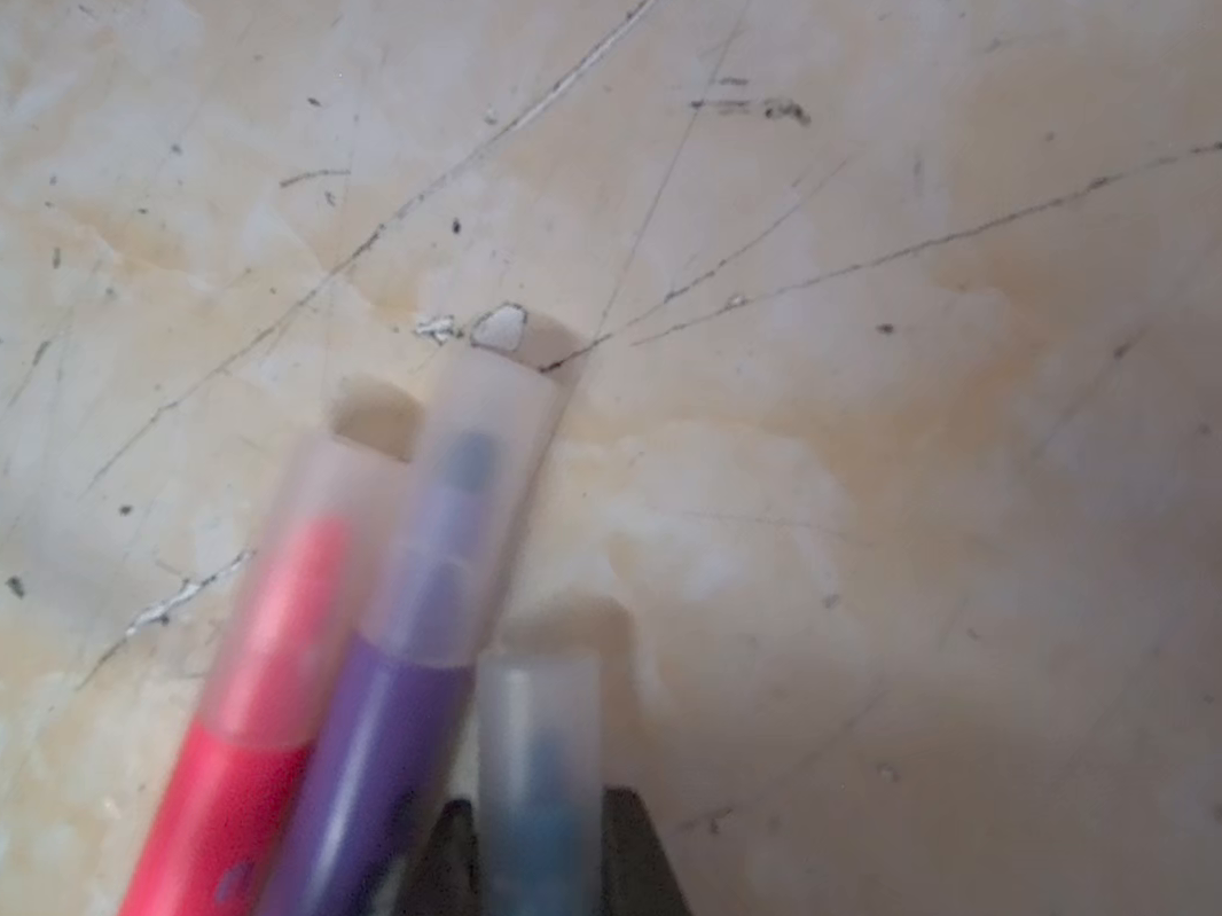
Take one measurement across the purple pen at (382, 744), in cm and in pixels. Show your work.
True span ≈ 1.5 cm
Edges: (323, 725), (442, 765)
Span in pixels = sqrt((442 - 323)^2 + (765 - 725)^2) = 126 px
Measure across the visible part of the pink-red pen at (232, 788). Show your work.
True span ≈ 1.6 cm
Edges: (174, 766), (288, 810)
Span in pixels = sqrt((288 - 174)^2 + (810 - 766)^2) = 122 px
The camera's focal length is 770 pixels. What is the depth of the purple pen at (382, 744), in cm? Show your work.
Depth = focal length * true span / span in pixels = 770 * 1.5 / 126 = 9.2 cm
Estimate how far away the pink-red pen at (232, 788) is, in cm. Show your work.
Depth = focal length * true span / span in pixels = 770 * 1.6 / 122 = 10.1 cm
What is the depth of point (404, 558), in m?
0.10
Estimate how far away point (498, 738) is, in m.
0.09
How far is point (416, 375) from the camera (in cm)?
10.8
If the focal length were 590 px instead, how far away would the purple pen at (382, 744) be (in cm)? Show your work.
Depth = focal length * true span / span in pixels = 590 * 1.5 / 126 = 7.0 cm
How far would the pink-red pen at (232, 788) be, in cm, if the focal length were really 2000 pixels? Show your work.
Depth = focal length * true span / span in pixels = 2000 * 1.6 / 122 = 26.2 cm
